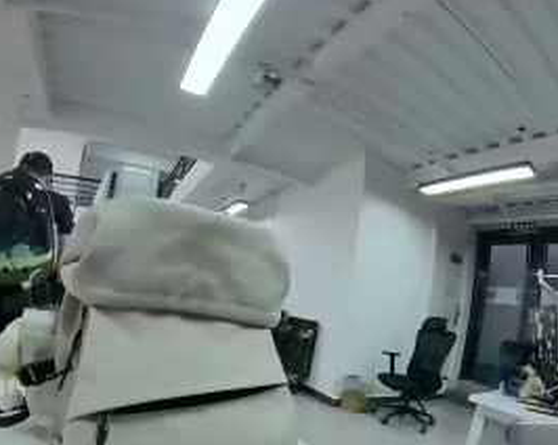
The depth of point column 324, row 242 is 3.92 metres.
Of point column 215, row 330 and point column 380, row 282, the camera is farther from point column 380, row 282.
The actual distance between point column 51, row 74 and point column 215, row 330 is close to 3.38 metres.
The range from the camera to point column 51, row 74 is 2.59 metres.
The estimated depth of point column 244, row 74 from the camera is 2.81 metres.
